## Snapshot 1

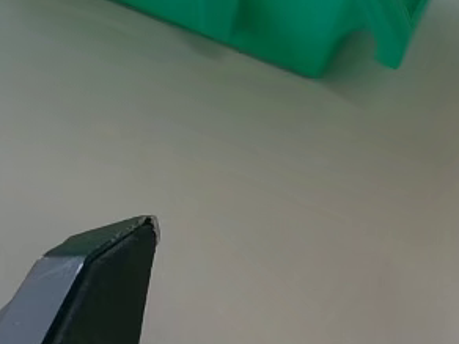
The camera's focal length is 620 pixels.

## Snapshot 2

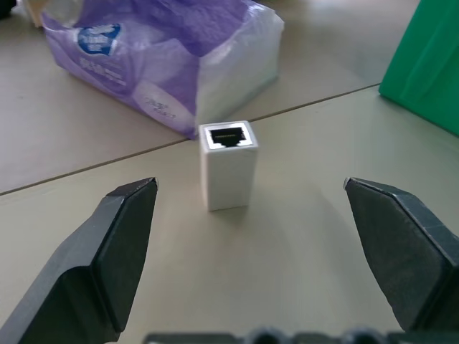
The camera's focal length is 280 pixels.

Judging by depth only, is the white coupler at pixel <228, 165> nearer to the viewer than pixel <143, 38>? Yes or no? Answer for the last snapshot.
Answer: yes
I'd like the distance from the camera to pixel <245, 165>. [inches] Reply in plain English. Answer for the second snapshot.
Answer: It's roughly 4.5 in from the lens.
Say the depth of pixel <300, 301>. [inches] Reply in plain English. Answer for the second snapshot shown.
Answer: Approximately 3.8 in.
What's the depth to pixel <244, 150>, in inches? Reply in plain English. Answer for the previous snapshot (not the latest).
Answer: Approximately 7.2 in.
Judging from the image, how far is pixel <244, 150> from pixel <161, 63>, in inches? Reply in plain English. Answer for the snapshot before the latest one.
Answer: Around 1.8 in, point to point.
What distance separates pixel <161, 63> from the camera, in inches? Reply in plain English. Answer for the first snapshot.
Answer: About 8.1 in from the camera.
